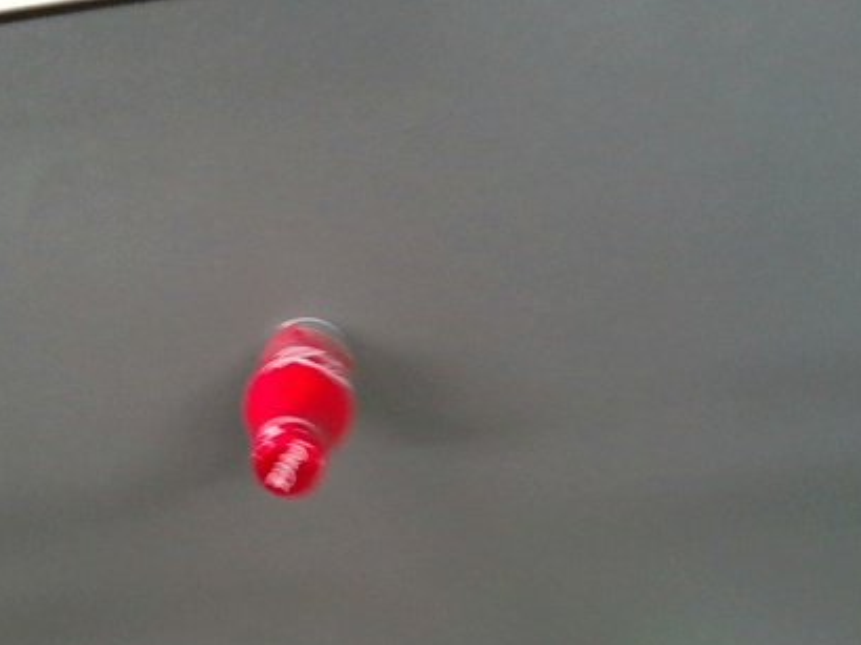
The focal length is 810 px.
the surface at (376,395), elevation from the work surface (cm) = 0.0
